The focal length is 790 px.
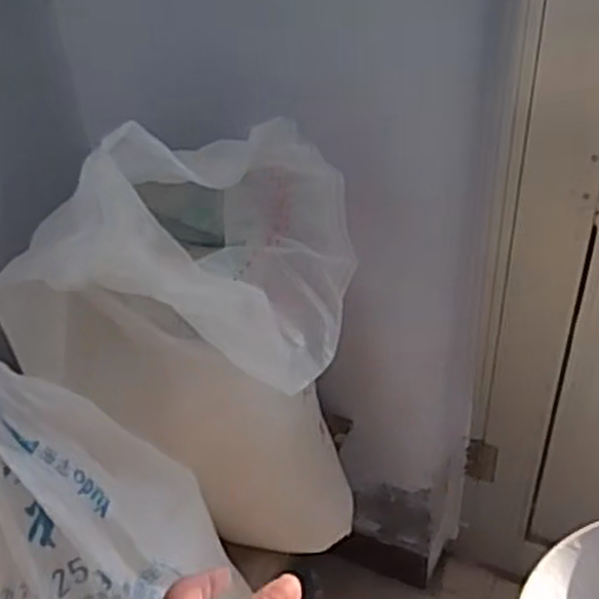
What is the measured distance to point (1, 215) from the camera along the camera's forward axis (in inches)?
40.87

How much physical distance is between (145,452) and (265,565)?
0.32 metres

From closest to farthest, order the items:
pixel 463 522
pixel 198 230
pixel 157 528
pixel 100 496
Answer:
pixel 100 496 < pixel 157 528 < pixel 198 230 < pixel 463 522

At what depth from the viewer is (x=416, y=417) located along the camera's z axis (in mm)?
1237

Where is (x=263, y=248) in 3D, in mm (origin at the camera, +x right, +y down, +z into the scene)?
(-38, -54, 837)

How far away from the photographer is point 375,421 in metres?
1.24

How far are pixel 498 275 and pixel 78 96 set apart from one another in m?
0.61

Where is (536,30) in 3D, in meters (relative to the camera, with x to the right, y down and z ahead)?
(0.245, -0.277, 0.792)

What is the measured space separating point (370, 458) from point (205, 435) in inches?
18.57

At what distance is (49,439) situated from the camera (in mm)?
705

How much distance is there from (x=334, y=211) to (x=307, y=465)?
1.175 feet

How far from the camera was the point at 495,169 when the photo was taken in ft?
3.03

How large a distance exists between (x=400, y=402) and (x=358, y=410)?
67mm

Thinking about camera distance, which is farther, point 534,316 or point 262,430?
point 534,316

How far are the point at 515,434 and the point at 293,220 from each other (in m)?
0.58

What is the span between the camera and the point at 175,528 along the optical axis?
2.741ft

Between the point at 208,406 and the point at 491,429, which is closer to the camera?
the point at 208,406

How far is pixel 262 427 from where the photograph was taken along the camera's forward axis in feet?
3.11

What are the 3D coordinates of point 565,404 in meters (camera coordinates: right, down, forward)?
(0.392, 0.155, 1.134)

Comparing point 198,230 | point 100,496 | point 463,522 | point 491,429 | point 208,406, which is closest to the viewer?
point 100,496

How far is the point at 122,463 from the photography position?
2.534ft

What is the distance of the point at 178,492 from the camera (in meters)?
0.86
